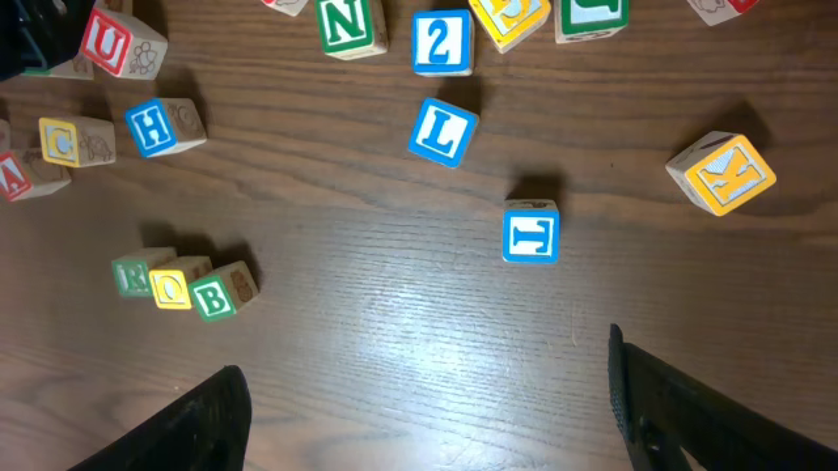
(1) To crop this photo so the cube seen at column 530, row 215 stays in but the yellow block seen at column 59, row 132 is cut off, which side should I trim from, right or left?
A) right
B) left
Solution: B
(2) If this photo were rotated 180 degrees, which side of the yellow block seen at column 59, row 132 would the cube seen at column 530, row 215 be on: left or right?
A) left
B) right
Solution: A
